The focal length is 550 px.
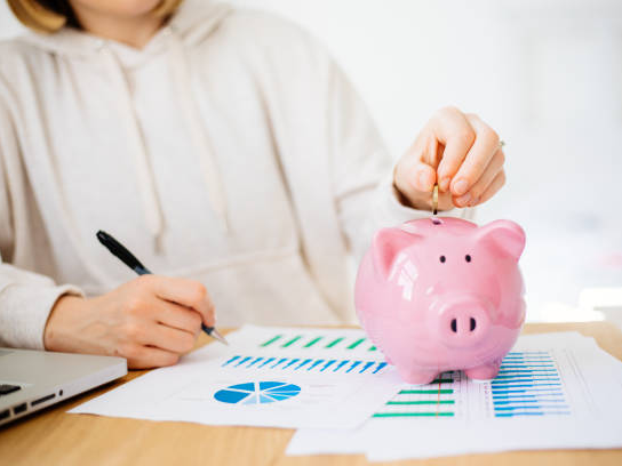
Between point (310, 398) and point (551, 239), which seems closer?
point (310, 398)

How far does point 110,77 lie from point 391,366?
745 mm

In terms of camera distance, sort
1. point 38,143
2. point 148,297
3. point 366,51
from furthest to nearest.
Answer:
point 366,51 > point 38,143 > point 148,297

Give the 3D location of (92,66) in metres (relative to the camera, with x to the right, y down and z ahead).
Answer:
(-0.40, -0.30, 1.00)

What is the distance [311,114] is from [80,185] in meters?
0.44

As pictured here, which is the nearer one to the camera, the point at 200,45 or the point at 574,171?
the point at 200,45

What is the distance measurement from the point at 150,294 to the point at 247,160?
0.47 m

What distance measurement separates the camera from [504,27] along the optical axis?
235 cm

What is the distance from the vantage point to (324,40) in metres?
2.21

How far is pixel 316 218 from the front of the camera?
1.07 metres

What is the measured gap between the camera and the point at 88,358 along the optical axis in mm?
612

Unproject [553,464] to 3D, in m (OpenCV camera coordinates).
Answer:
(0.16, 0.15, 0.35)

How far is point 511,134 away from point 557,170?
12.4 inches

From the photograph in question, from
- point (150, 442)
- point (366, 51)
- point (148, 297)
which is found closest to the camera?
point (150, 442)

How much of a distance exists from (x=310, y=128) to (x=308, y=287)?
31 centimetres

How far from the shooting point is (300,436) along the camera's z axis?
417mm

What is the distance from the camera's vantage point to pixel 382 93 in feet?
7.38

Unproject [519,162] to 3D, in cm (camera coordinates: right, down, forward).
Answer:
(97, -33, 252)

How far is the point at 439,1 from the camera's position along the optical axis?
227 centimetres

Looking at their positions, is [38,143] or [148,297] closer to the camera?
[148,297]

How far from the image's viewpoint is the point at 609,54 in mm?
2424

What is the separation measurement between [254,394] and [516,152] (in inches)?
89.0

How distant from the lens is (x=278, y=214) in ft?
3.50
